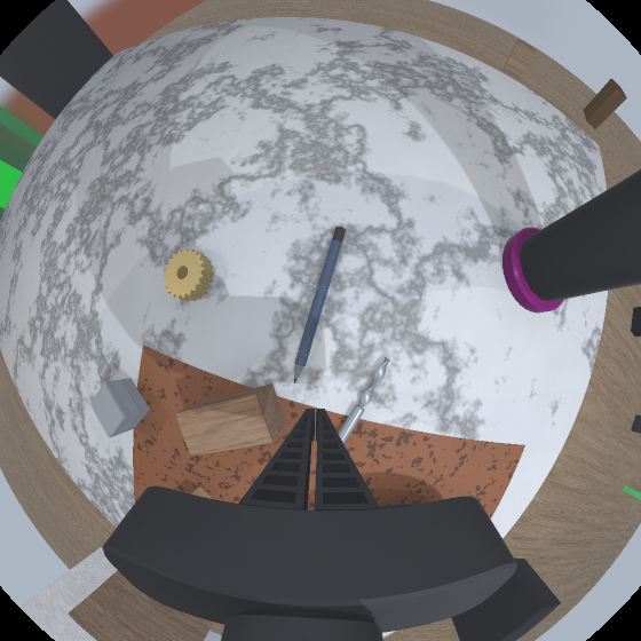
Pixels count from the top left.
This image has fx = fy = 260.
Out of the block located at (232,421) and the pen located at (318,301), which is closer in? The block.
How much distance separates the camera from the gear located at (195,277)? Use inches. 8.5in.
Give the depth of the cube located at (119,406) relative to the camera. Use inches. 7.6in.
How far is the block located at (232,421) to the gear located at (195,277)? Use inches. 5.2in.
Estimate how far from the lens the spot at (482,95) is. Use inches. 9.1in.
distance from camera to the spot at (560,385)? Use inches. 7.8in.
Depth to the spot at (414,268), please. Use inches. 8.7in.
